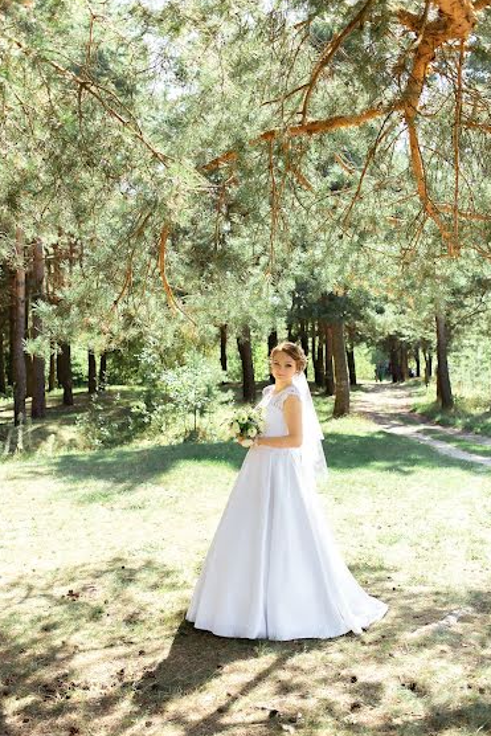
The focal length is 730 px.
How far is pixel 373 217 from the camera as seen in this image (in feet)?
23.3

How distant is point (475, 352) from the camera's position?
3838 centimetres

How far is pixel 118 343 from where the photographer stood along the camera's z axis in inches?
294

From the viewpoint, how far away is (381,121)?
651cm

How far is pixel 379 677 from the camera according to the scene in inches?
171

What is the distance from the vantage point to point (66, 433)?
1824cm

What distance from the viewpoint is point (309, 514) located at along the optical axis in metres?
5.00

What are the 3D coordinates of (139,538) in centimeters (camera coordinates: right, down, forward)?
(-112, 179, 763)

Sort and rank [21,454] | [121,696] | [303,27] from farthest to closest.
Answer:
[21,454]
[303,27]
[121,696]

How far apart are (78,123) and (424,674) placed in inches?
170

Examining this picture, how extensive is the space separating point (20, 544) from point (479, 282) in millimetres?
16862

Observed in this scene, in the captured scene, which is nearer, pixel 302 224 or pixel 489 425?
pixel 302 224

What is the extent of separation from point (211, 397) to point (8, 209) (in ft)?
36.0

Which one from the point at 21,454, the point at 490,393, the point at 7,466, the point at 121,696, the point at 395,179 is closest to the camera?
the point at 121,696

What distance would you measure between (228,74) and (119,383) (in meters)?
29.7

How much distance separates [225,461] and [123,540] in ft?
16.1

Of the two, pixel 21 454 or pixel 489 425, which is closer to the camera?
pixel 21 454

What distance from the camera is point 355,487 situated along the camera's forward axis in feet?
34.9

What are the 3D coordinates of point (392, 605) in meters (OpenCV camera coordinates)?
(1.13, 1.83, 5.61)

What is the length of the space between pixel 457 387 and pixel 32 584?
92.3 ft

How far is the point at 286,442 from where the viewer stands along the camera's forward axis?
5.02 meters

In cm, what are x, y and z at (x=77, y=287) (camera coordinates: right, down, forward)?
(-159, -76, 687)

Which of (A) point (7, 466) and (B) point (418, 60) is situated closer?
(B) point (418, 60)
